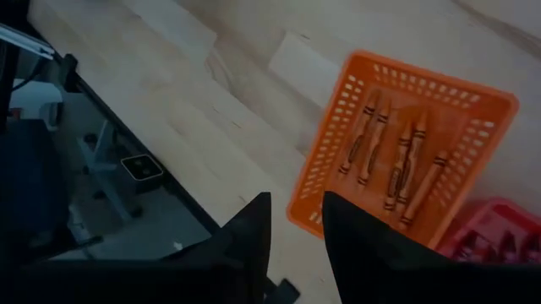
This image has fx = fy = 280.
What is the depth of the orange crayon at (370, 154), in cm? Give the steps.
Real span ≈ 8.9 cm
Edge pixels: (359, 190), (389, 99)
Span in the image = √((389 − 359)² + (190 − 99)²) = 96 px
Depth = focal length × real span ÷ span in the image = 280 × 8.9 ÷ 96 = 26.0 cm
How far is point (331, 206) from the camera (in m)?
0.092
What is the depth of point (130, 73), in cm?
40.2
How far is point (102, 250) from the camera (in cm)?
194.7
